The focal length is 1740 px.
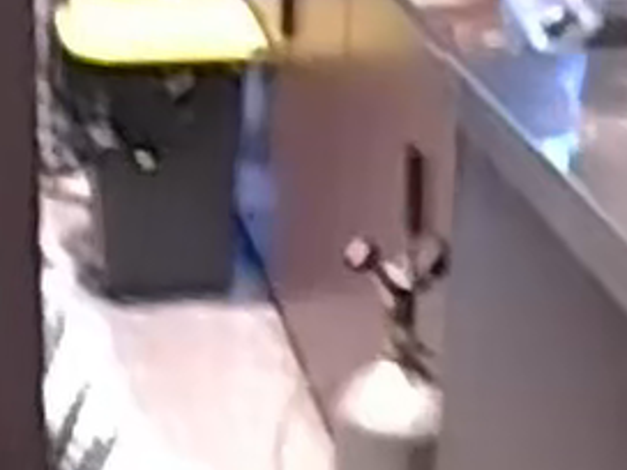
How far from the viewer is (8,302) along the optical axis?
13.50 inches

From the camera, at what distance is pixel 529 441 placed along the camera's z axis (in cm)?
151.8

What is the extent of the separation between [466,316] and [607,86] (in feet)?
0.907

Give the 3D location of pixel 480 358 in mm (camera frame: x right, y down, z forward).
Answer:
(163, 120, 1686)

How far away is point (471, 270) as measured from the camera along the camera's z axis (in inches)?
66.46

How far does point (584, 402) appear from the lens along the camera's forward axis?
53.37 inches

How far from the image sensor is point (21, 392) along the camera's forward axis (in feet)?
1.157

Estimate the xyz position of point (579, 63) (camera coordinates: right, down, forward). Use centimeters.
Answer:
(27.2, -17.6, 177.4)

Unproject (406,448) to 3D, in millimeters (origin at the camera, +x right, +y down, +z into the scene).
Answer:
(103, 236, 1915)

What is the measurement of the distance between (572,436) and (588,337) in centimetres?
10.3

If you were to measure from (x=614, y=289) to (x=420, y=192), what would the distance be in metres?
0.970

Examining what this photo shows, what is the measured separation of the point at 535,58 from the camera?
5.921ft

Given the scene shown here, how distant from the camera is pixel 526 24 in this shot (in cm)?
183.1

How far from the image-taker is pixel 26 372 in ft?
1.169

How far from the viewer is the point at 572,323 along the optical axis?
1366mm
